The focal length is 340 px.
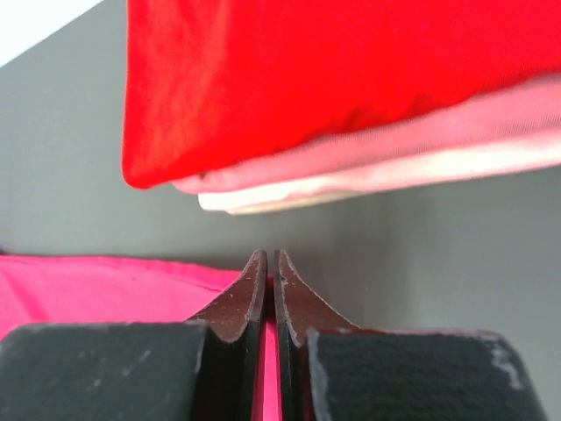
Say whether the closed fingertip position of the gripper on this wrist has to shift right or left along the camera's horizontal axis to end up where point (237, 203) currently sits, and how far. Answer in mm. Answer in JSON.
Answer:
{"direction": "left", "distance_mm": 23}

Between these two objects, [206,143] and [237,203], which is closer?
[206,143]

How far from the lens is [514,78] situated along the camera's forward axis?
0.403 feet

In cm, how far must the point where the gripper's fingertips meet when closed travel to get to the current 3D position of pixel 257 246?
8.1

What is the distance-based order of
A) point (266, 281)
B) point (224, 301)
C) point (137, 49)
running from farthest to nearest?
point (137, 49) → point (266, 281) → point (224, 301)

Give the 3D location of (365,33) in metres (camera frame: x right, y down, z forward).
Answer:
(0.034, -0.072, 0.136)

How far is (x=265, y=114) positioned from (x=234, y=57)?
31mm

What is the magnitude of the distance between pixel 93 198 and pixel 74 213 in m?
0.027

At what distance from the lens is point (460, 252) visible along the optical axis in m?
0.179

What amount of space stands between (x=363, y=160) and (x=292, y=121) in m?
0.042

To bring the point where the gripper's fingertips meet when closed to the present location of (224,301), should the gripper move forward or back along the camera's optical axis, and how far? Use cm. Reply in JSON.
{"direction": "back", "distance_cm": 5.6}

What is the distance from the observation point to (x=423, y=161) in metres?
0.160

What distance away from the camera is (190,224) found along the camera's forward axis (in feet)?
0.838

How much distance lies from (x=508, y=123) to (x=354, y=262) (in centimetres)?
10.3

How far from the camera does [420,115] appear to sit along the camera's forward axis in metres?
0.142

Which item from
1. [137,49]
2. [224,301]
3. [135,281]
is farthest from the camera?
[135,281]

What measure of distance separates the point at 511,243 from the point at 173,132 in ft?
0.583

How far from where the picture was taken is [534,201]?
6.66 inches

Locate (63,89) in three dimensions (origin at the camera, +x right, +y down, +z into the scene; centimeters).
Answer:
(-22.7, -12.9, 35.5)

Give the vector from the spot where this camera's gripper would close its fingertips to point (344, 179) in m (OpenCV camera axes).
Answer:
(0.036, -0.038, 0.028)

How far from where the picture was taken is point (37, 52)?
390 millimetres

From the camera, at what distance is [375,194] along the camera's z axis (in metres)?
0.202

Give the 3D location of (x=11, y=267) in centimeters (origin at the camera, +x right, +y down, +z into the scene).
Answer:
(-26.2, 5.2, 33.1)

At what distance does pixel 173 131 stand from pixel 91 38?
0.874 feet

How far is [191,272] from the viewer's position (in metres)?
0.243

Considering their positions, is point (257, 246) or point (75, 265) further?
point (75, 265)

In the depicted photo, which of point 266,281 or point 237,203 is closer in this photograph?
point 266,281
